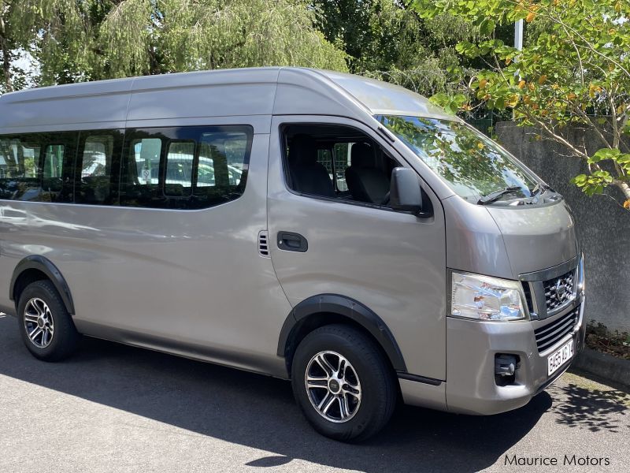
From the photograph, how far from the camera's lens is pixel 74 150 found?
5.95 meters

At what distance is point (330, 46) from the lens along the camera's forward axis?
19375 millimetres

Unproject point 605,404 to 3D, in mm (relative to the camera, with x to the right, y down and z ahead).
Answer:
(2144, 1233, 5191)

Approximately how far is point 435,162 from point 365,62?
85.6 feet

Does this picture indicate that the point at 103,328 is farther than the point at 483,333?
Yes

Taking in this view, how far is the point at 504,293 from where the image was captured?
3.86 meters

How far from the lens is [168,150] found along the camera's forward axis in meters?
5.24

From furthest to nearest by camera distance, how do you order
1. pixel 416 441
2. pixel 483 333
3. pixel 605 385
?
pixel 605 385 > pixel 416 441 > pixel 483 333

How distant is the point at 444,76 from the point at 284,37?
5.33m

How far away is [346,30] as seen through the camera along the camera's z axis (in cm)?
3059

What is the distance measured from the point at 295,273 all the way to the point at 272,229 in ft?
1.09

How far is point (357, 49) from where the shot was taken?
101ft

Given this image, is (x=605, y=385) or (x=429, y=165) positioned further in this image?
(x=605, y=385)

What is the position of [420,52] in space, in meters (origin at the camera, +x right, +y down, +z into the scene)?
(4.11, -7.19, 27.56)

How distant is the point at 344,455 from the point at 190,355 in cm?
152

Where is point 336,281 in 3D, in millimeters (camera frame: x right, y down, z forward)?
(133, 273, 4316)

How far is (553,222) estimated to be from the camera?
14.3ft

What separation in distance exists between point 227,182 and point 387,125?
3.96ft

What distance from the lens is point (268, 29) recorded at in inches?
628

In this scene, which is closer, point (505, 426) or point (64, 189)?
point (505, 426)

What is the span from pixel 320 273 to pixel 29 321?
3.35 meters

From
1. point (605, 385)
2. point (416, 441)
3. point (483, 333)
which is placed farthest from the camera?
point (605, 385)

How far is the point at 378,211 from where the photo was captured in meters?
4.16
